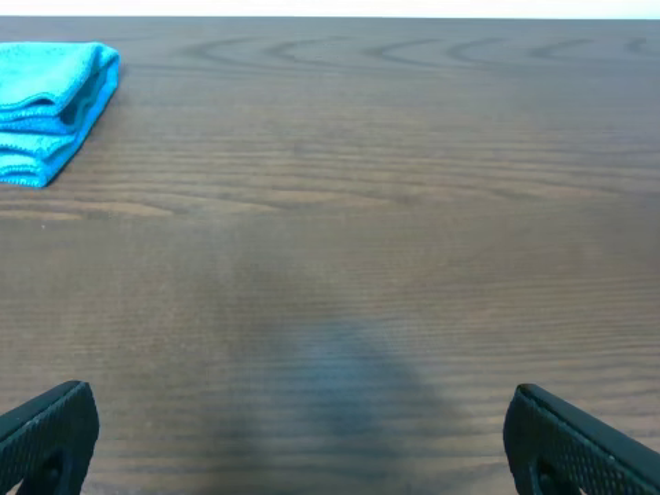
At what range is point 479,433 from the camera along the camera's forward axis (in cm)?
22.4

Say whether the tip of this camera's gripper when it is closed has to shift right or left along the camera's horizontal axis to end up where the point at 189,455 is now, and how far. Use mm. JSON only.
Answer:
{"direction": "left", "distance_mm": 57}

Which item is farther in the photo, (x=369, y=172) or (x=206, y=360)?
(x=369, y=172)

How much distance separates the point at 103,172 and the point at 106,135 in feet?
0.159

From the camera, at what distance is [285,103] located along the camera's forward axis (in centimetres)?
41.0

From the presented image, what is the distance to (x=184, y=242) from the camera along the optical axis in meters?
0.285

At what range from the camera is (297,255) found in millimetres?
289

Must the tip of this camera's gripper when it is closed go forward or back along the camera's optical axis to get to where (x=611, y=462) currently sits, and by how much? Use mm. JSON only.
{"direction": "back", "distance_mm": 28}

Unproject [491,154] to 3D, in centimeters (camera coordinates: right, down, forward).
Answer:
(13.5, -7.8, 38.6)

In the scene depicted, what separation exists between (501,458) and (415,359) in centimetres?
6.1

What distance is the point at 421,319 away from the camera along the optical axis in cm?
26.5

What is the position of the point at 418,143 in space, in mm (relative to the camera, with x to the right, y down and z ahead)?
(75, -89, 387)

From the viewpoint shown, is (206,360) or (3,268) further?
(3,268)

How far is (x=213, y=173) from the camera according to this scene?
333 mm

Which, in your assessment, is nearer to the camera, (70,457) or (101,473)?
(70,457)

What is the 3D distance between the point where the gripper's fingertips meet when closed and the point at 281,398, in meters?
0.137

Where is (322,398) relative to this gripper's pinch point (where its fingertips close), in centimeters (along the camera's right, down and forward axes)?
(0.4, 4.2, 13.2)

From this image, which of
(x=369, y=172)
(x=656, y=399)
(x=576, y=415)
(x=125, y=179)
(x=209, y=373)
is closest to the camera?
(x=576, y=415)

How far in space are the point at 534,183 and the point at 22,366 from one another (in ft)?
1.213

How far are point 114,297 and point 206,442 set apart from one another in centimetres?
10.3

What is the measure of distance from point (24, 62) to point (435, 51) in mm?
411

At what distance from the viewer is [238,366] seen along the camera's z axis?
23.3 cm

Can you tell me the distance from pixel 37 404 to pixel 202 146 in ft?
1.002

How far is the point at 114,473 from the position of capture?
19.1 centimetres

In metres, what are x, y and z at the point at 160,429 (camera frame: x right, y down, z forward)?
(-0.081, 0.087, 0.206)

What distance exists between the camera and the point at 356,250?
0.296 m

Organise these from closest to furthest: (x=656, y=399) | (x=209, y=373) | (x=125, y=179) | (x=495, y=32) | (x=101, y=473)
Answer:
(x=101, y=473), (x=209, y=373), (x=656, y=399), (x=125, y=179), (x=495, y=32)
